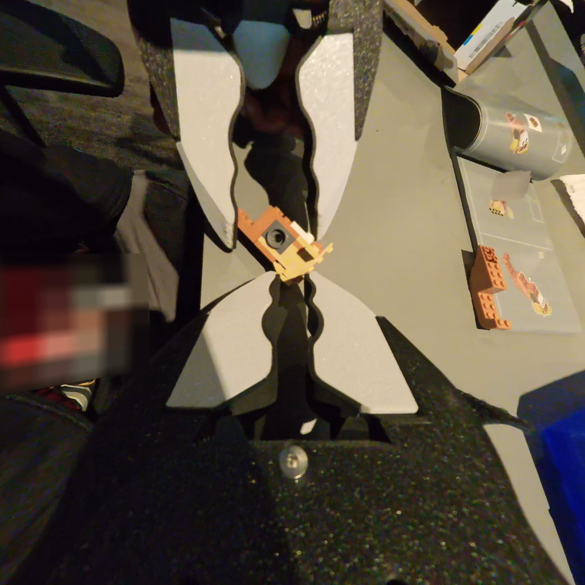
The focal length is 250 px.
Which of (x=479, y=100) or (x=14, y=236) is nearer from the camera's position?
(x=14, y=236)

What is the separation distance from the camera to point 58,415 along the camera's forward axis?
0.163m

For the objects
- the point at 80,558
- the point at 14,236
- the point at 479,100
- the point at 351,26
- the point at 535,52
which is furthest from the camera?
the point at 535,52

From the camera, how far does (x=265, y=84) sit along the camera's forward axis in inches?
5.28

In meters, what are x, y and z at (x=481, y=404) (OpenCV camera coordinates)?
(0.080, 0.047, 0.103)

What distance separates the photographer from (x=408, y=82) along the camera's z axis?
0.279 meters

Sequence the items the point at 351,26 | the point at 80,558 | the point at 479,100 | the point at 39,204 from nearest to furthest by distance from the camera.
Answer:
the point at 80,558
the point at 351,26
the point at 39,204
the point at 479,100

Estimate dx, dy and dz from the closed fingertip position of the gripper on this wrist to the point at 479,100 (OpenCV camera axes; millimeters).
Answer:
(192, -187, 107)

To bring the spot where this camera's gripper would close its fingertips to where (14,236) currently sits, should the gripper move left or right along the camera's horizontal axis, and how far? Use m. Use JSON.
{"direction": "left", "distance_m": 0.223}

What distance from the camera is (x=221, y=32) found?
11.3cm

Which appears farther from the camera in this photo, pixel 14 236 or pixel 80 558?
pixel 14 236

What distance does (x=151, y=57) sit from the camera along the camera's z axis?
0.315ft

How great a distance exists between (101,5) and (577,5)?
2833mm

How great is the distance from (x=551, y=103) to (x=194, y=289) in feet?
2.126

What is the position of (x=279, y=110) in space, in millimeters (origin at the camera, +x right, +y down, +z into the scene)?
(-8, -116, 156)

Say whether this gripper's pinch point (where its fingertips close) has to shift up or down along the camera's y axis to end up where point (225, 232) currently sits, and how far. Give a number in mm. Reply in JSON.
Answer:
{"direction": "up", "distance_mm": 23}

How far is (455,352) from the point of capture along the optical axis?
7.57 inches

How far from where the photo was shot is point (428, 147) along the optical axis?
0.844ft

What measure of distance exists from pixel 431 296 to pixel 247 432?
0.170 m

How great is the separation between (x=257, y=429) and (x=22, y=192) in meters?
0.279

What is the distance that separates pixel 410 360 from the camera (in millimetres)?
77

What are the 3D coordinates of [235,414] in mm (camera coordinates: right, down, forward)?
(-15, 33, 66)

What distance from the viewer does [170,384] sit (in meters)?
0.068

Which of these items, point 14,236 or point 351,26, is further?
point 14,236

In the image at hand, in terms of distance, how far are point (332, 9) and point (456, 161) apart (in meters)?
0.224

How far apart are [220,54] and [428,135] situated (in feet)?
0.818

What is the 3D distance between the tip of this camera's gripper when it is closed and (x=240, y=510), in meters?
0.112
